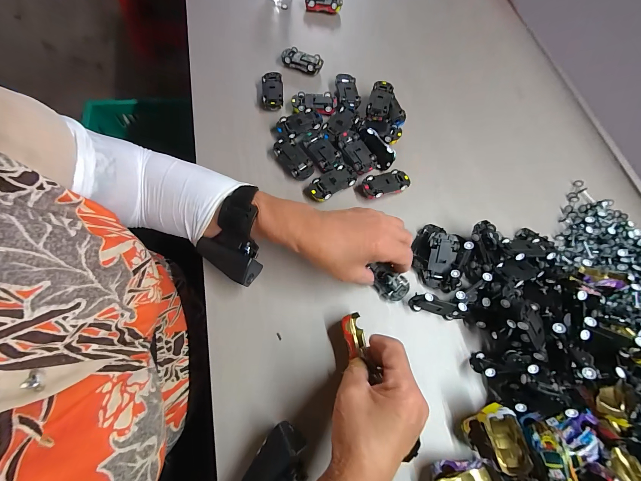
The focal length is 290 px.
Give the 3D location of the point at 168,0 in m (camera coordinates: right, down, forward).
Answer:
(-0.645, -1.016, 1.200)

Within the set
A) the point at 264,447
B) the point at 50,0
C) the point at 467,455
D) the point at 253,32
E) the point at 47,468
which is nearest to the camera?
the point at 47,468

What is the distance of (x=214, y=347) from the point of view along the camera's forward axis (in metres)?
0.300

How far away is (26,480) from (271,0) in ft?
2.148

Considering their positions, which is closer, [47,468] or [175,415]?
[47,468]

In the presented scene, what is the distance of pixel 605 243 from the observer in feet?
1.239

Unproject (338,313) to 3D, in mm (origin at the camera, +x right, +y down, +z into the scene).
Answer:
(20, 84, 332)

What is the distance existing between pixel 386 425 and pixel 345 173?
0.276 metres

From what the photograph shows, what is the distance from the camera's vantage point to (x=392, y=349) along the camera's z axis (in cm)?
25.1

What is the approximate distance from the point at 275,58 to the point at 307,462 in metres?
0.529

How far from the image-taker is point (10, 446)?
0.490ft

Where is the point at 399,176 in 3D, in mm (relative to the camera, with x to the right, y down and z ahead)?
(105, -85, 385)

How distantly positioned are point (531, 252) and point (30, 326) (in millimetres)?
445

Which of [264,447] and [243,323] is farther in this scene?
[243,323]

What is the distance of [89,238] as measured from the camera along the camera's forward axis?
0.725 feet

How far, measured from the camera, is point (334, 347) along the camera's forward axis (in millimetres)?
321

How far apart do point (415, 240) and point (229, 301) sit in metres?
0.240

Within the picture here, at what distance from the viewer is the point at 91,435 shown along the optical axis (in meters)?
0.188

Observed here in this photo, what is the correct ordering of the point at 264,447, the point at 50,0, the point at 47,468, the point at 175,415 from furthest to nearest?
the point at 50,0 → the point at 175,415 → the point at 264,447 → the point at 47,468

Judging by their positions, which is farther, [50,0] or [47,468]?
[50,0]

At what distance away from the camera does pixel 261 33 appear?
47.7 cm

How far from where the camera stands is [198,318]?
15.96 inches

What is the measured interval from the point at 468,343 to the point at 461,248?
4.30 inches
